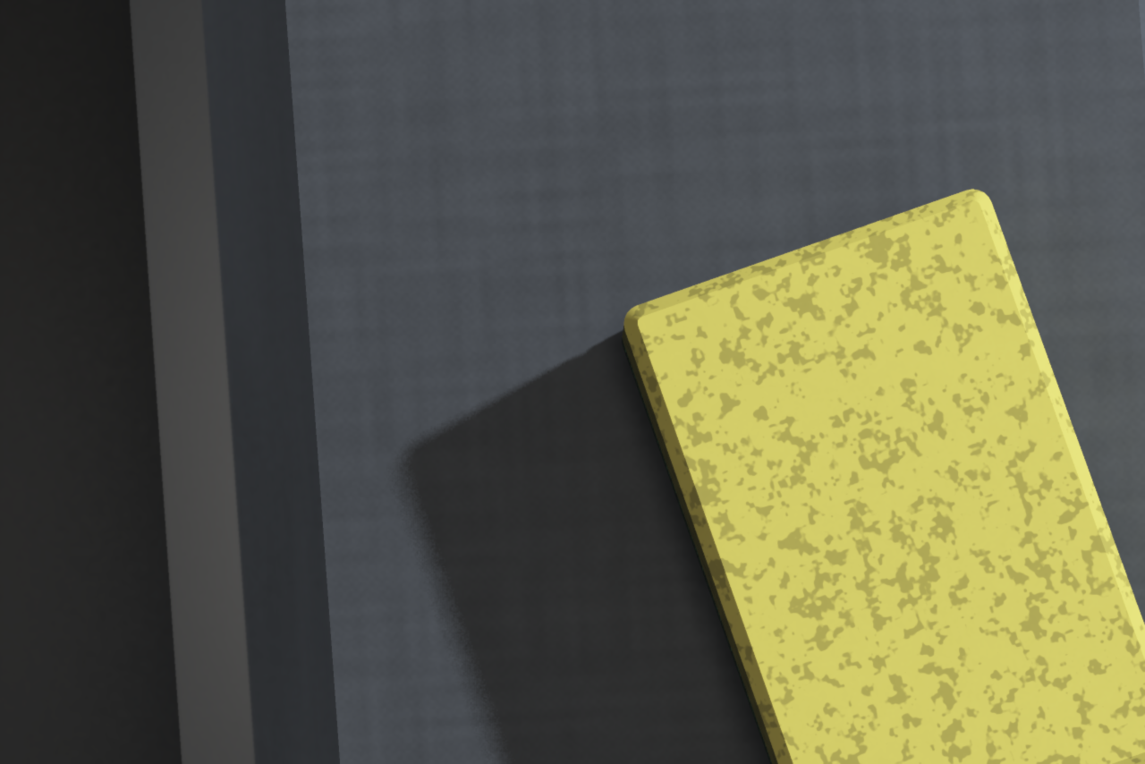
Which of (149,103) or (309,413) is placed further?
(309,413)

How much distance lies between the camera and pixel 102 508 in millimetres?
638

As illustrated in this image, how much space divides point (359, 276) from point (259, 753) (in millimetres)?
178

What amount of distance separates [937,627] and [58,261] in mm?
148

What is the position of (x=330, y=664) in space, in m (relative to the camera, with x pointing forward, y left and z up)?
(0.633, 0.037, -0.043)

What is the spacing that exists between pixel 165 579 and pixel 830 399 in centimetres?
10.8

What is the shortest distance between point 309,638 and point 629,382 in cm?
8.1

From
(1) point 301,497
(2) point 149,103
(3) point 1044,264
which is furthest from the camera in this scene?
(3) point 1044,264

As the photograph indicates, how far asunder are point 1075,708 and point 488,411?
4.07 inches

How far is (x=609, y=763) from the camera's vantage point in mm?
638

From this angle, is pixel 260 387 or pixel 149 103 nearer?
pixel 149 103

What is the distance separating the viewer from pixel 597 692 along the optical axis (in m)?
0.639

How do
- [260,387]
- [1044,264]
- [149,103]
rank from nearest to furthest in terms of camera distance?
[149,103]
[260,387]
[1044,264]

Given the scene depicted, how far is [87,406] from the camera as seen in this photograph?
64.0 centimetres

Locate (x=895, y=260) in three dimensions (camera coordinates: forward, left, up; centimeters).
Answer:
(61.5, -4.8, 1.8)

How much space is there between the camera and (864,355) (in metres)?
0.613

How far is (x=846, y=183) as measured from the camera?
2.118 feet

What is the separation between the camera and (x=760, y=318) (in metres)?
0.614

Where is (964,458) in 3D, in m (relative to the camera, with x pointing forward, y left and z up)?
(0.612, -0.058, -0.011)

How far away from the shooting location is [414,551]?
641mm

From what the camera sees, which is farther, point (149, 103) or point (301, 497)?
point (301, 497)

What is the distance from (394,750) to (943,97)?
133 millimetres

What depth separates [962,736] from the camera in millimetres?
609
